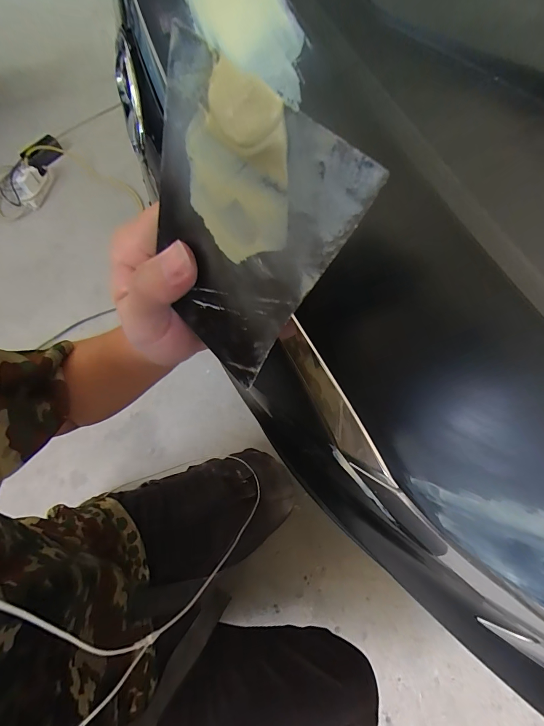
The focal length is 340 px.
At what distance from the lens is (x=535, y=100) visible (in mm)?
168

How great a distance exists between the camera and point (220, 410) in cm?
85.5

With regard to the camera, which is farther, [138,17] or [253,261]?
[138,17]

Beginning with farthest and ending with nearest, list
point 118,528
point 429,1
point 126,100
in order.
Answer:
point 118,528
point 126,100
point 429,1

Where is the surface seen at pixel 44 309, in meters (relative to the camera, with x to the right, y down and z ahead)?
(-0.784, -0.184, 1.159)

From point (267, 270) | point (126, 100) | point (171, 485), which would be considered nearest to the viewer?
point (267, 270)

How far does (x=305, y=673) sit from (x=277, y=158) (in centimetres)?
61.4

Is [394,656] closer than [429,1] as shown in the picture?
No

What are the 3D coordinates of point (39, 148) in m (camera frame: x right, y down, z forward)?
(-0.713, -0.658, 1.029)

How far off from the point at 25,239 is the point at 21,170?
20.6 cm

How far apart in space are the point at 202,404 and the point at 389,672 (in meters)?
0.694

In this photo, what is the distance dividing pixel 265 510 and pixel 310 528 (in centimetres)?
18.2

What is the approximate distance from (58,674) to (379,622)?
0.661 m

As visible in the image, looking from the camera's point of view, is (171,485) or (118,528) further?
(171,485)

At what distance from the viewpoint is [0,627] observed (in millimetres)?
233

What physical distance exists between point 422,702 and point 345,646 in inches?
12.51

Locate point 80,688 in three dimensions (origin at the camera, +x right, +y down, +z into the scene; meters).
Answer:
(-0.164, 0.279, 0.288)

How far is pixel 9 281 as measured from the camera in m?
1.132

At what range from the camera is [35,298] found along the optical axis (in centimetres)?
114.5

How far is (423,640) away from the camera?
690 mm

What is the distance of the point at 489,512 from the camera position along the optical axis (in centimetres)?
14.4

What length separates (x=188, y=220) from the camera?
13.9cm

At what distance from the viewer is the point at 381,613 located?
2.335 ft
